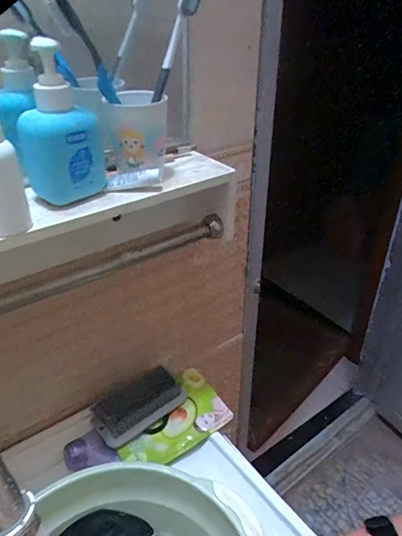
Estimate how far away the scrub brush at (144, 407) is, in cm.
62.4
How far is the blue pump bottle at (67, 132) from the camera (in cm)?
37.5
